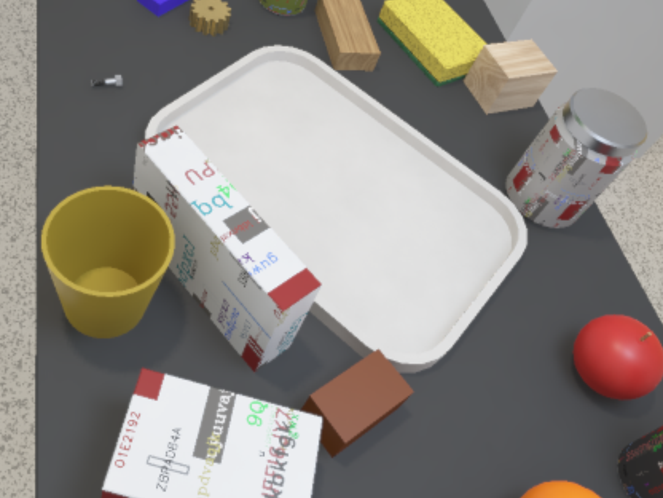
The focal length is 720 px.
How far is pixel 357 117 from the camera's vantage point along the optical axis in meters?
0.683

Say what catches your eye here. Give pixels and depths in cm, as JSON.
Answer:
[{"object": "tray", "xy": [356, 201], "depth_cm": 62.6}, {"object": "block", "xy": [357, 401], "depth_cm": 49.5}, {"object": "box", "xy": [225, 249], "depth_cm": 46.1}]

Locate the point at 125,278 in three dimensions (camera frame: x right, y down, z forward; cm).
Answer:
(-15.2, 2.2, 52.3)

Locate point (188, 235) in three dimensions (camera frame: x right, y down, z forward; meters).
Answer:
(-0.098, -0.009, 0.490)

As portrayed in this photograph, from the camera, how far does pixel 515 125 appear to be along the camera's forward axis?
0.742 m

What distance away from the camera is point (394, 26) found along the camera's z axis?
2.482ft

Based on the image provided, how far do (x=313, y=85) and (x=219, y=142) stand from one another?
126mm

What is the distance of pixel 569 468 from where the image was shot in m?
0.550

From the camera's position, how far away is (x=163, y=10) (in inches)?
27.07

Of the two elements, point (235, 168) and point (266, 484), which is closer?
point (266, 484)

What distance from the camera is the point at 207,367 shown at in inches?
20.07

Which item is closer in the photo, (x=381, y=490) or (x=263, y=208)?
(x=381, y=490)

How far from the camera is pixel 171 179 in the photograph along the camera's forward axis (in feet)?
1.551

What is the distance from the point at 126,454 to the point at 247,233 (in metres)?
0.150

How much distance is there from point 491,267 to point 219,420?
0.293 meters

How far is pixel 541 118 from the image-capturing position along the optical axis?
2.488 feet

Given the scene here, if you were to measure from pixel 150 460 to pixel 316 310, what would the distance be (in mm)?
184

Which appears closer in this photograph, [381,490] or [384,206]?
[381,490]
